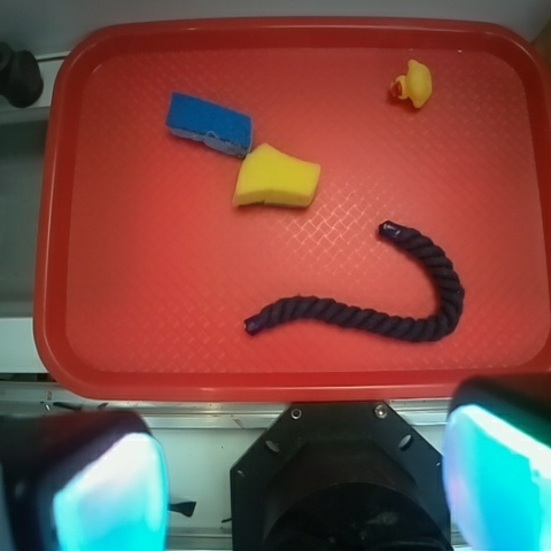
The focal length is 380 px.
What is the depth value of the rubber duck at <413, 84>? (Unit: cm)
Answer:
~28.0 cm
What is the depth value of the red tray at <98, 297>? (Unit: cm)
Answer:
~28.5 cm
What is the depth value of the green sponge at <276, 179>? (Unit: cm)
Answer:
~25.8 cm
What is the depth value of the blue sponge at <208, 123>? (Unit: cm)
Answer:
~27.3 cm
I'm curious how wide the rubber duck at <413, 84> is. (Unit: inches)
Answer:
~1.1 in
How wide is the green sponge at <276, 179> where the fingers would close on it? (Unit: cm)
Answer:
~3.8 cm
